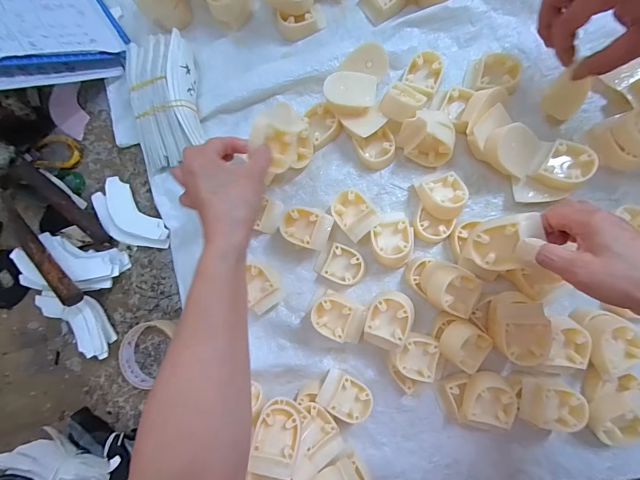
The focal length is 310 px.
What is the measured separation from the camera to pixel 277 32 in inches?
17.38

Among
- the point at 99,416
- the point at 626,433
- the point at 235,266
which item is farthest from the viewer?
the point at 99,416

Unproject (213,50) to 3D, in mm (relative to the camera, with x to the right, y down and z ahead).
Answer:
(-155, -275, 456)

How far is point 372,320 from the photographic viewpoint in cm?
35.3

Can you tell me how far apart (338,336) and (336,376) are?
0.06 meters

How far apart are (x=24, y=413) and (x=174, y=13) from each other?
24.03 inches

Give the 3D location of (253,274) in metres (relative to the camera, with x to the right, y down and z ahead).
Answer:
(-0.082, 0.042, 0.386)

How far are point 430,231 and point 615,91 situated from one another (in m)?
0.27

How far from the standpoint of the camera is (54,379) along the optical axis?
448 millimetres

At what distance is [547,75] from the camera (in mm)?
397

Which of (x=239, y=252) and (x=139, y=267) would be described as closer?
(x=239, y=252)

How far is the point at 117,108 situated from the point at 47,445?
1.500 feet

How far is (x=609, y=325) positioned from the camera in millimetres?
335

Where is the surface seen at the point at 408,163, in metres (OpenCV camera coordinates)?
(0.114, -0.099, 0.405)

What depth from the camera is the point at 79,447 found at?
41.4 centimetres

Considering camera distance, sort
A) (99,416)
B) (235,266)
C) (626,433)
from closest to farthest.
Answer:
(235,266)
(626,433)
(99,416)

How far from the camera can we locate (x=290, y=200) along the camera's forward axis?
0.42m

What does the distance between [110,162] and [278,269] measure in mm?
306

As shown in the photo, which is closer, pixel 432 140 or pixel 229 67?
pixel 432 140

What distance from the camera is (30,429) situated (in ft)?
1.48

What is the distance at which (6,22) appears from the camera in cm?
39.7

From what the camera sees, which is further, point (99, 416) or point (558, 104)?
point (99, 416)

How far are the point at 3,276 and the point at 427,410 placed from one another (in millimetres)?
626
